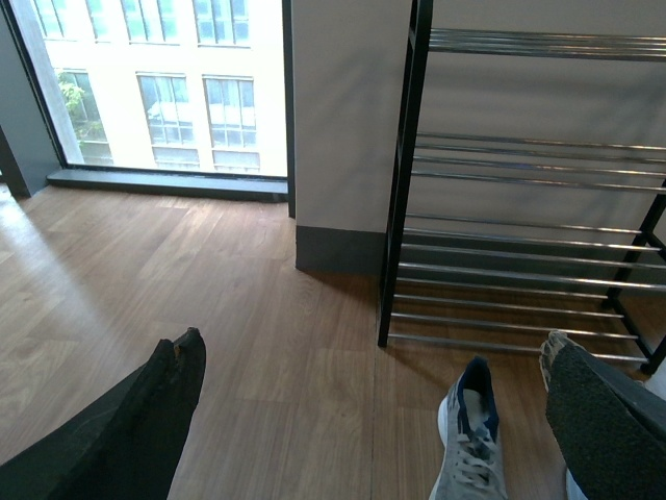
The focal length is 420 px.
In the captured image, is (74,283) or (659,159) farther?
(74,283)

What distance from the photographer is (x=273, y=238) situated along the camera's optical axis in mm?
1106

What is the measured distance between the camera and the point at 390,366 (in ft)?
2.44

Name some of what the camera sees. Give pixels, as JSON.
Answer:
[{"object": "bright window", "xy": [157, 84]}]

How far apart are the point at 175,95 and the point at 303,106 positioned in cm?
79.0

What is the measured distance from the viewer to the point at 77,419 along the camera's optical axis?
67mm

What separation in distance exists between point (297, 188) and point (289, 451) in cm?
49.1

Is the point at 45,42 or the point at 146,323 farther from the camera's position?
the point at 45,42

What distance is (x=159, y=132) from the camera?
1405mm

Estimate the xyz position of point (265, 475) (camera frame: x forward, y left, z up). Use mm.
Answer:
(585, 95, -311)

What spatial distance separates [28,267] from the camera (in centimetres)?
99.0

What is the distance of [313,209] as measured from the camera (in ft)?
2.88

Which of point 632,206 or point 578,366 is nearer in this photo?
point 578,366

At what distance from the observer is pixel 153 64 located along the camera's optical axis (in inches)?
50.53

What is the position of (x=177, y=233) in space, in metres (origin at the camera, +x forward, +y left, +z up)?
(1.129, 0.423, 0.060)

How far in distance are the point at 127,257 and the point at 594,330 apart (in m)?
1.06

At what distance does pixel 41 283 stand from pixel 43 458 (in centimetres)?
107.3

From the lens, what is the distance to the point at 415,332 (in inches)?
32.03
